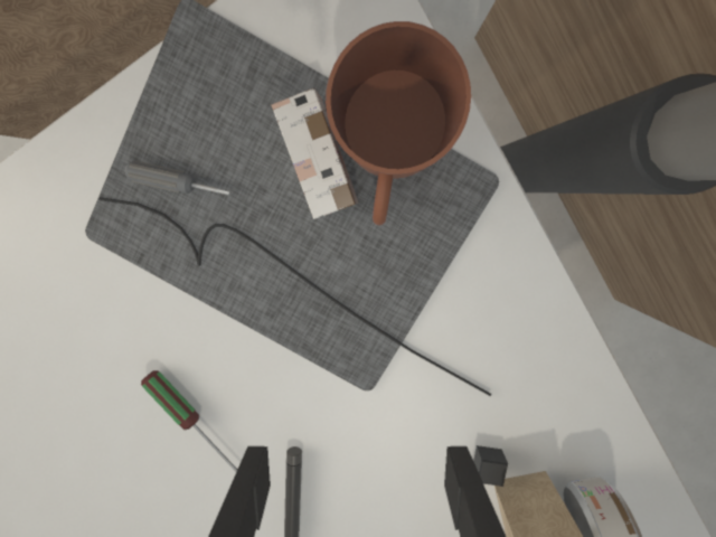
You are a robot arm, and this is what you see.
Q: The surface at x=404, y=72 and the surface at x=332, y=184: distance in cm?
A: 11
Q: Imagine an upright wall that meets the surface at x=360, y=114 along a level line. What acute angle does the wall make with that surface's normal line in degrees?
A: 0
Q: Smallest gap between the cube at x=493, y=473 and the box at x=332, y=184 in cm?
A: 26
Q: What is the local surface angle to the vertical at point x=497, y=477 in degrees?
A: 90
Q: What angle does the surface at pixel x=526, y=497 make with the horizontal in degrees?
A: 90
